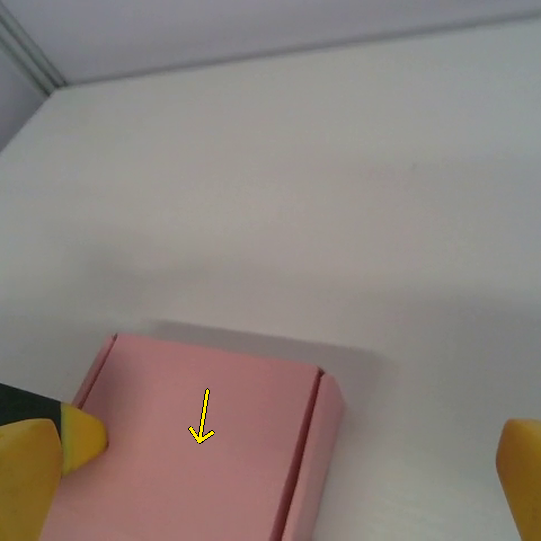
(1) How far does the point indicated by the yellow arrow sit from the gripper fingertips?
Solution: 150 mm
